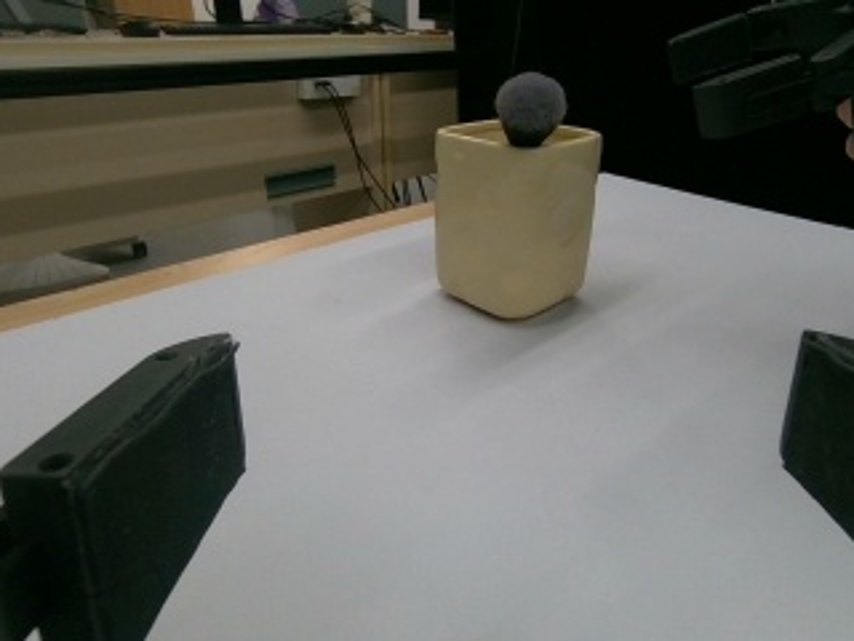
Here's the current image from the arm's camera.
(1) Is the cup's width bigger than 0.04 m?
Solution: Yep.
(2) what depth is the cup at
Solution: 0.333 m, roughly.
